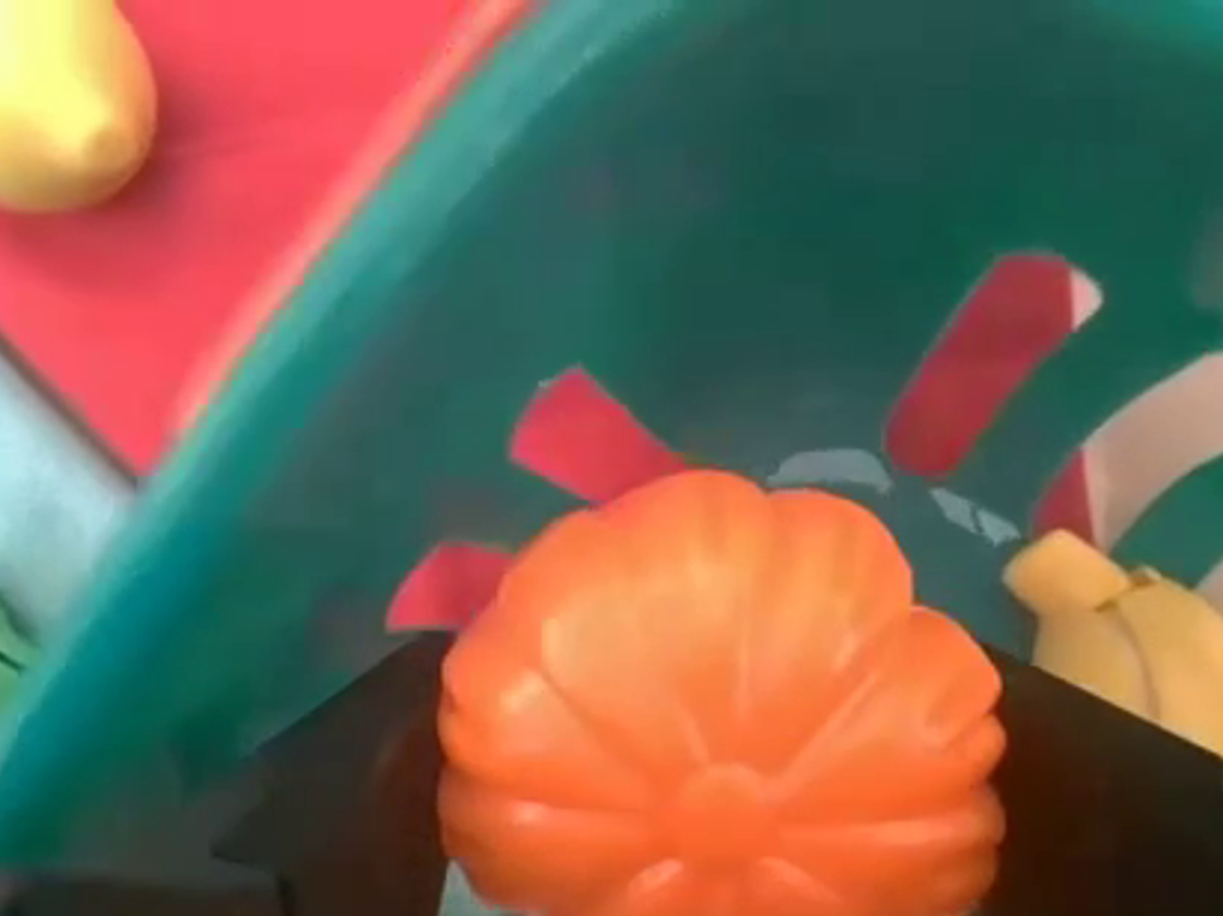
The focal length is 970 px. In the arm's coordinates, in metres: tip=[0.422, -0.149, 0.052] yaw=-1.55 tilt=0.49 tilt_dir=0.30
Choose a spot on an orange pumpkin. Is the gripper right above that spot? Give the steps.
Orange pumpkin: pixel (721, 756)
Spot straight below the gripper: (685, 700)
Gap right in the picture ≈ 0.004 m
Gap up in the picture ≈ -0.003 m
Picture right, in the arm's axes = (cos(yaw), sin(yaw)) = (cos(-1.55), sin(-1.55)) = (0.021, -1.000)
Picture up, in the arm's axes = (-sin(yaw), cos(yaw)) = (1.000, 0.021)
Move = gap right * picture right + gap up * picture up = 0.004 * (0.021, -1.000) + (-0.003) * (1.000, 0.021) = (-0.003, -0.004) m
Goal = tip + move = (0.422, -0.149) + (-0.003, -0.004) = (0.419, -0.153) m
Distance to move = sqrt((-0.003)^2 + (-0.004)^2) = 0.005 m
Lined up (within 0.02 m)? 0.005 < 0.02, so yes
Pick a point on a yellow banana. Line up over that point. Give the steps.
Yellow banana: pixel (1156, 670)
Spot straight below the gripper: (685, 700)
Gap right in the picture ≈ 0.061 m
Gap up in the picture ≈ 0.003 m
Picture right, in the arm's axes = (cos(yaw), sin(yaw)) = (cos(-1.55), sin(-1.55)) = (0.021, -1.000)
Picture up, in the arm's axes = (-sin(yaw), cos(yaw)) = (1.000, 0.021)
Move = gap right * picture right + gap up * picture up = 0.061 * (0.021, -1.000) + 0.003 * (1.000, 0.021) = (0.004, -0.061) m
Goal = tip + move = (0.422, -0.149) + (0.004, -0.061) = (0.426, -0.210) m
Distance to move = sqrt(0.004^2 + (-0.061)^2) = 0.061 m
Lined up before moving (within 0.02 m)? 0.061 >= 0.02, so no
